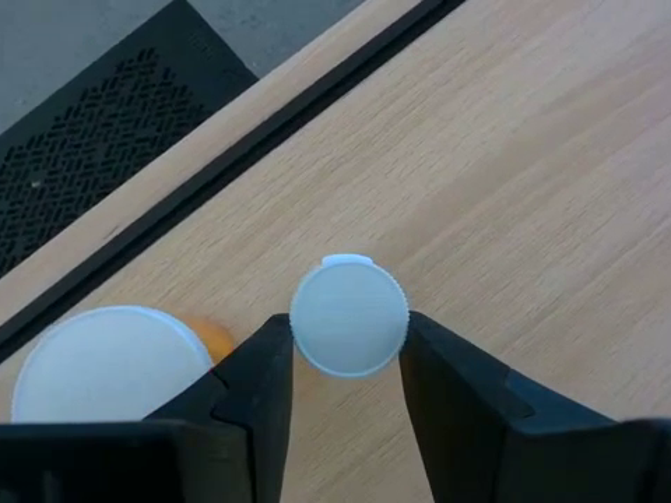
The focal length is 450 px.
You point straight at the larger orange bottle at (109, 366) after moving 5.2cm left and 0.1cm down.
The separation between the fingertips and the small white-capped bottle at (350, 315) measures 1.5cm.
